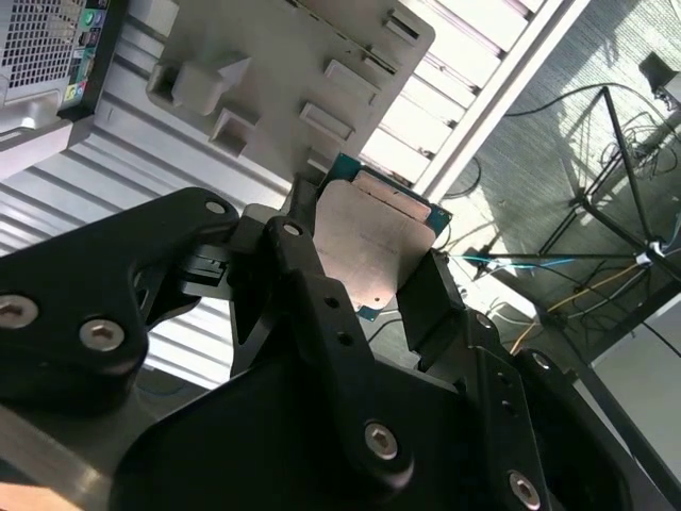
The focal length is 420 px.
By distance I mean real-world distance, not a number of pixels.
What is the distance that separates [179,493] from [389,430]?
3.1cm

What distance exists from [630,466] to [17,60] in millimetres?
402

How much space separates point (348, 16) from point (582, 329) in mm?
1618

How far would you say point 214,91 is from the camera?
11.58 inches

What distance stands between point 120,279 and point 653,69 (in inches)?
61.54

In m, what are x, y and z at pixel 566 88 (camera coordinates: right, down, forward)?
(0.667, -0.479, 1.222)

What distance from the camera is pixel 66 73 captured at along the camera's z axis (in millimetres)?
366

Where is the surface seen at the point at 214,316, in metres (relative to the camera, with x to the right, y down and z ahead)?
(-0.169, 0.087, 0.570)

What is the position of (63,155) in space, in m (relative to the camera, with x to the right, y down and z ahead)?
(-0.304, -0.106, 0.460)

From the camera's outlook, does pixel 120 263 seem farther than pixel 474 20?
No

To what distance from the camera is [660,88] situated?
116.0 centimetres

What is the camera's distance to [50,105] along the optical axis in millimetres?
369

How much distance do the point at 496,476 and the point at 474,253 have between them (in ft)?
4.865

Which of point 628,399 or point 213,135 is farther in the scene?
point 628,399

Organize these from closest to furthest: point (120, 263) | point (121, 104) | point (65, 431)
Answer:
point (65, 431) < point (120, 263) < point (121, 104)

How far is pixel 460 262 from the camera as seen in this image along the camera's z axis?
1480mm

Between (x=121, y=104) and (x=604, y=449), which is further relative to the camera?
(x=121, y=104)

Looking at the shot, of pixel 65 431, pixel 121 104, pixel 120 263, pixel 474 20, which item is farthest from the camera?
pixel 121 104

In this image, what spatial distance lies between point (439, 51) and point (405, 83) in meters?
0.045

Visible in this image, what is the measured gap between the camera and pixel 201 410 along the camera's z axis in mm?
64

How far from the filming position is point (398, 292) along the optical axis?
158 mm

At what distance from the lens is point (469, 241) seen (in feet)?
4.780

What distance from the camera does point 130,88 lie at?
428 mm
